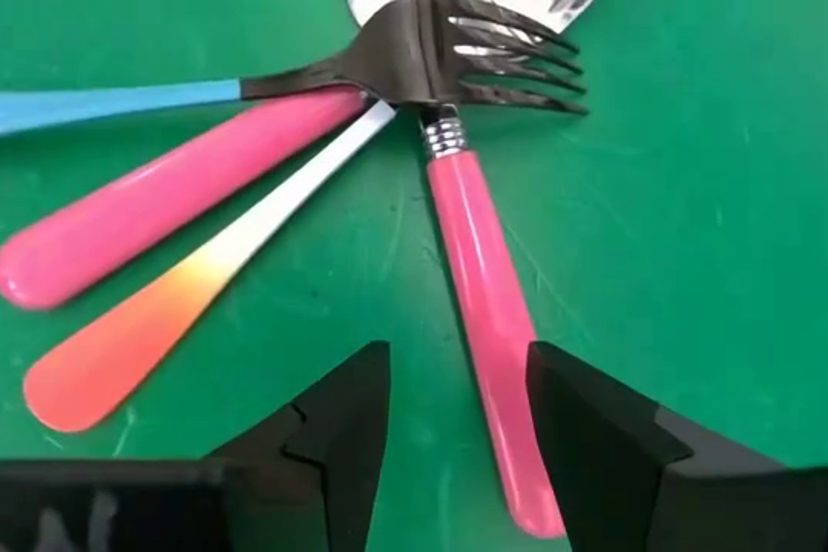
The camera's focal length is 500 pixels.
- How far across, left or right, is the pink-handled fork at x=486, y=307 from the jaws?
- right 8 mm
- Based on the wrist camera, what up or down move of the end effector aligns it with the pink-handled fork at x=486, y=307?
- up 5 mm
- Q: lateral offset of the orange-tipped handle at x=131, y=361 from the end effector's fingertips.
- left 81 mm
- Forward gap along the gripper's axis between gripper tips and the orange-tipped handle at x=131, y=361?
- approx. 11 mm
- In the wrist cam, what up/down offset separates the end effector's pointing axis from the orange-tipped handle at x=131, y=361?
- down 7 mm
- How far does the hand have to reach forward to get level with the pink-handled fork at x=486, y=307?
- approx. 19 mm
